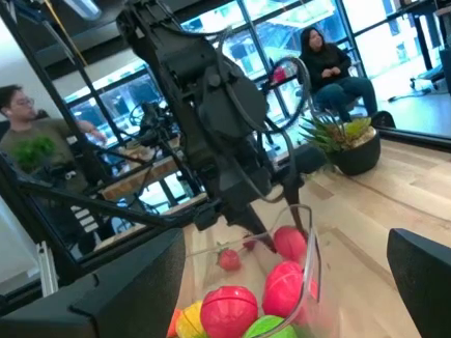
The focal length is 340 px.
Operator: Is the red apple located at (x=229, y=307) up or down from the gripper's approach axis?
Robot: Down.
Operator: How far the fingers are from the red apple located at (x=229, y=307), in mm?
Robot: 223 mm.
